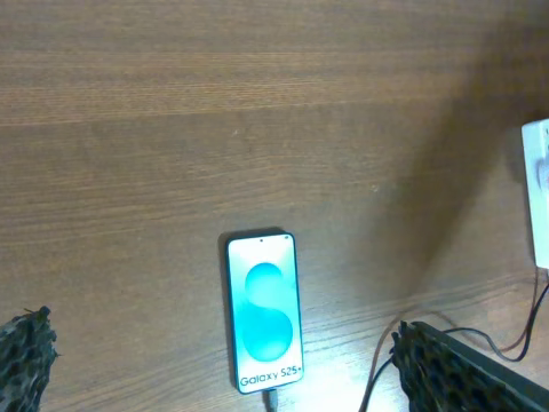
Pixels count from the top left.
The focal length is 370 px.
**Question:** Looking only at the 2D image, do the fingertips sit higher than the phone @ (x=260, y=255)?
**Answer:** No.

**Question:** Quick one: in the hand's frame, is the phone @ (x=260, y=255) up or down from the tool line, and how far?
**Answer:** You'd move 0.138 metres down.

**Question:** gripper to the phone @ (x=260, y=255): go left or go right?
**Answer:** Looks like right.

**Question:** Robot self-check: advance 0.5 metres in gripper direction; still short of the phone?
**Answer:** no

